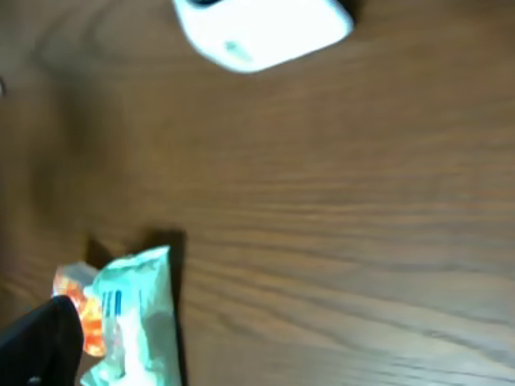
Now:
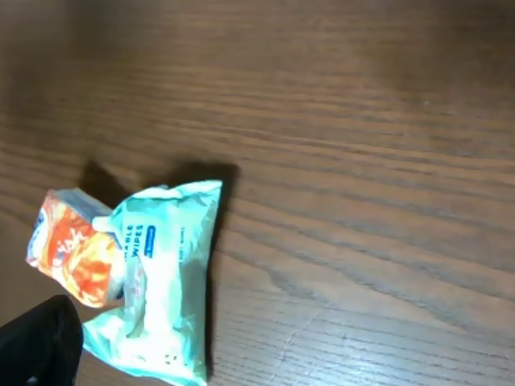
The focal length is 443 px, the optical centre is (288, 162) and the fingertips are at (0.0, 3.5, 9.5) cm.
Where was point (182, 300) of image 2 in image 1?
[148, 346]
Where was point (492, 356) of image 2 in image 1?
[382, 374]
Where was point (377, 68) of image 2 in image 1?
[268, 138]
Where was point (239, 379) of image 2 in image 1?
out of view
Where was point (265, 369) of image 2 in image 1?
out of view
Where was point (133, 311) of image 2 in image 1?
[115, 358]
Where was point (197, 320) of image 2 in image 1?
[168, 359]
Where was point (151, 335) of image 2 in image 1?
[129, 375]
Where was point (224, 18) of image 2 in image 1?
[160, 111]
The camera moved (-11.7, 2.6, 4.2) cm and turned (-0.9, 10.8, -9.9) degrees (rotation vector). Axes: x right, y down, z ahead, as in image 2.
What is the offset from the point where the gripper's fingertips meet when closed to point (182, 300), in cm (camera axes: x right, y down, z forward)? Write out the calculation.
Same point in image 1: (148, 346)
Lens distortion: small
Without the rotation = (148, 346) rotated by (0.9, -10.8, 9.9) degrees = (18, 318)
Shift in x = 18 − 182 = -164 px
Pixels from centre = 18 − 288 = -270 px
Depth = (focal length × move right − pixels from centre × move ahead) ÷ shift = (443 × (-11.7) − (-270) × 4.2) ÷ (-164) = (-5183.1 − (-1134)) ÷ (-164) = -4049.1 ÷ (-164) = 24.7 cm
Right of the camera = (x − centre x) × depth ÷ focal length = (182 − 288) × 24.7 ÷ 443 = -5.9 cm
Down from the camera = (y − centre y) × depth ÷ focal length = (300 − 162) × 24.7 ÷ 443 = 7.7 cm
From the fingertips = (right, down, depth) − fingertips = (-5.9, 7.7, 24.7) − (0.0, 3.5, 9.5) = (-5.9, 4.2, 15.2) cm
Between the fingers? no
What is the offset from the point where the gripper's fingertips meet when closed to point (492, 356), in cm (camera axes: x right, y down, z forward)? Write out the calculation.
Same point in image 1: (382, 374)
Lens distortion: small
Without the rotation = (382, 374) rotated by (0.9, -10.8, 9.9) degrees = (261, 368)
Shift in x = 261 − 492 = -231 px
Pixels from centre = 261 − 288 = -27 px
Depth = (focal length × move right − pixels from centre × move ahead) ÷ shift = (443 × (-11.7) − (-27) × 4.2) ÷ (-231) = (-5183.1 − (-113.4)) ÷ (-231) = -5069.7 ÷ (-231) = 21.9 cm
Right of the camera ≈ 10.2 cm
Down from the camera ≈ 9.7 cm
From the fingertips = (right, down, depth) − fingertips = (10.2, 9.7, 21.9) − (0.0, 3.5, 9.5) = (10.2, 6.2, 12.4) cm
Between the fingers? no
